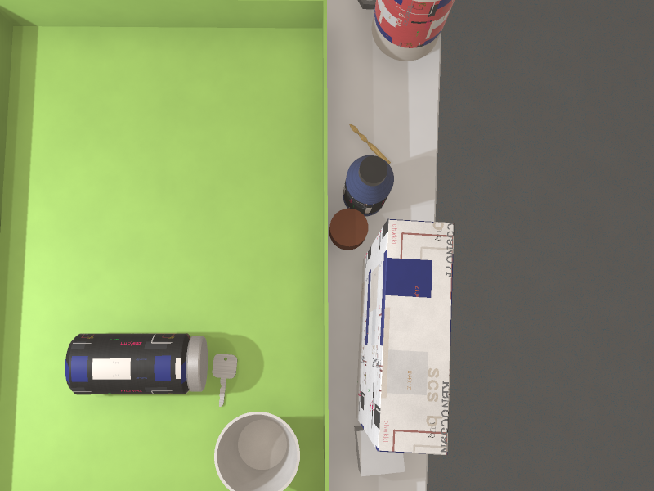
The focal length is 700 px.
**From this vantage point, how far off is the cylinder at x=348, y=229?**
82.6 centimetres.

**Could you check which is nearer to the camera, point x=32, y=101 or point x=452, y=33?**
Point x=32, y=101.

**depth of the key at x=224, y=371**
82.5 centimetres.

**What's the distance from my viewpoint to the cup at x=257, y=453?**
81.2 centimetres.

